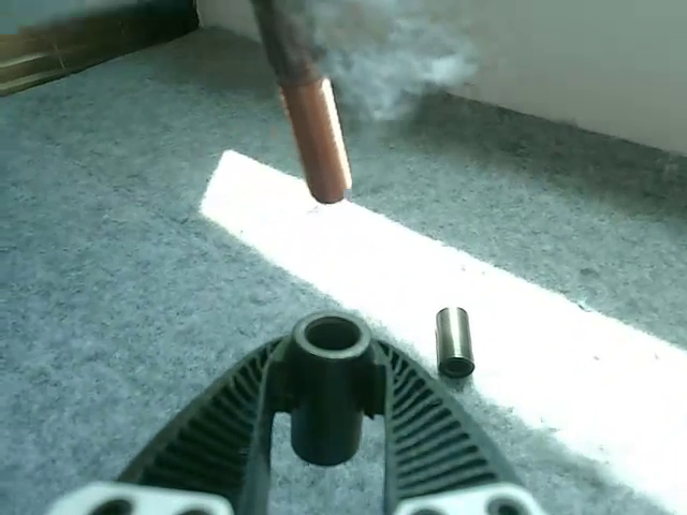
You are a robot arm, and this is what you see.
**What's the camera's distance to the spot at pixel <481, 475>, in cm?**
around 8.1 cm

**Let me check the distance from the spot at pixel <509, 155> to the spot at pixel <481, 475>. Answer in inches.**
around 14.2 in

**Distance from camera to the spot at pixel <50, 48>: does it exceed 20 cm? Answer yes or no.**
yes

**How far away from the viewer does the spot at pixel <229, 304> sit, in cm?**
around 29.2 cm

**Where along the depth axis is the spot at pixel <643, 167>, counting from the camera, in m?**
around 0.381 m

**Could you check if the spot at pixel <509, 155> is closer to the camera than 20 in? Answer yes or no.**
yes

